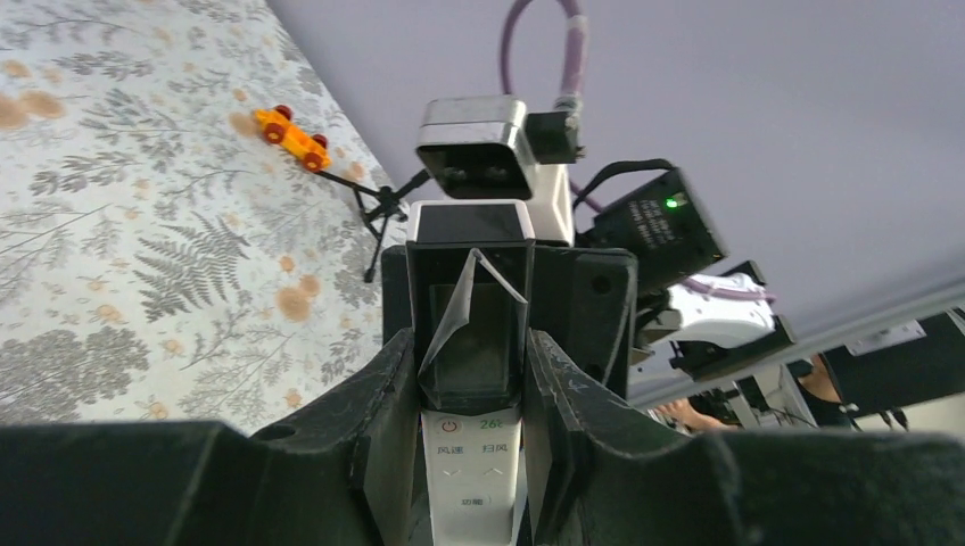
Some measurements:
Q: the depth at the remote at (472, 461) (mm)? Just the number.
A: 146
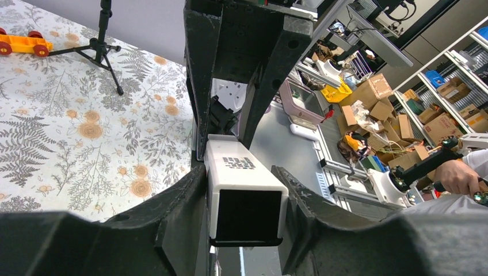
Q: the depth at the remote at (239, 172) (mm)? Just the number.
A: 110
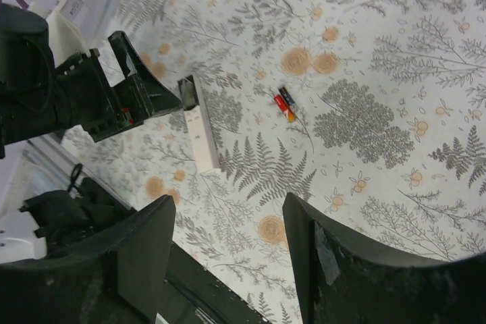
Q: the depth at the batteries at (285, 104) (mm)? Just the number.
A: 403
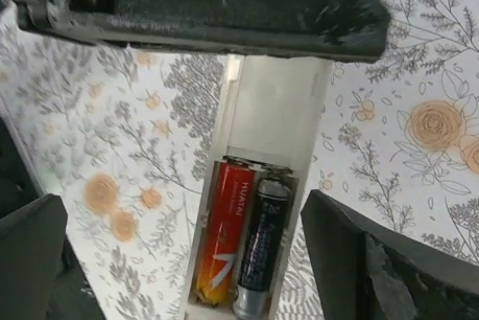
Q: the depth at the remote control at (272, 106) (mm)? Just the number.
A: 126
